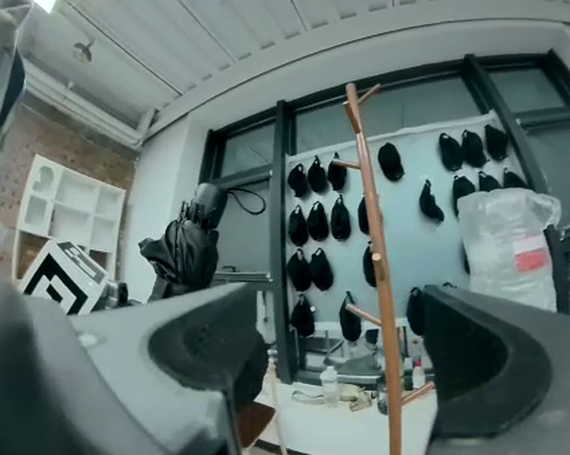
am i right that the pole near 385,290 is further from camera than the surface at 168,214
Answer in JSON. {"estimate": false}
